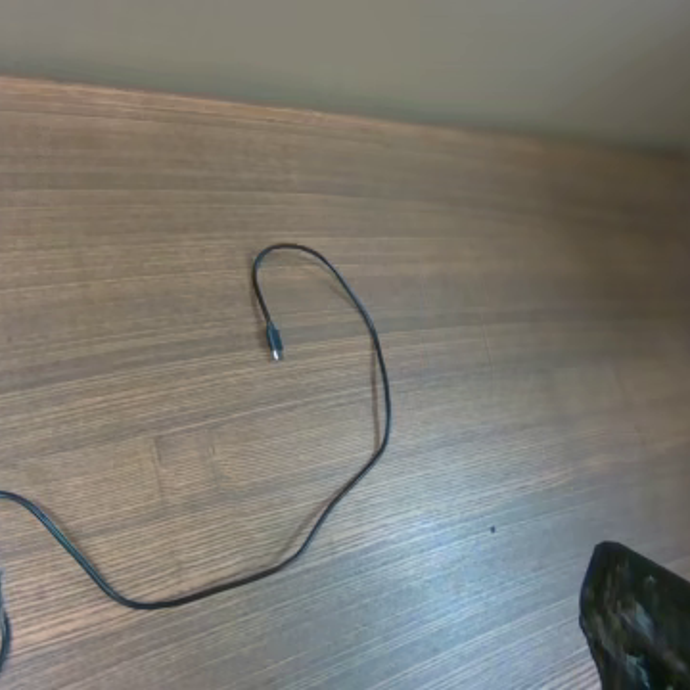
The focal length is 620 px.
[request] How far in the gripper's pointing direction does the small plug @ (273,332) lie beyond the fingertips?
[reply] 34.4 cm
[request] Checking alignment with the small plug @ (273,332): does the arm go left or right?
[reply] left
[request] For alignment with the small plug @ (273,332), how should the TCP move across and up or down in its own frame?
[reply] left by 1.9 cm, down by 12.0 cm
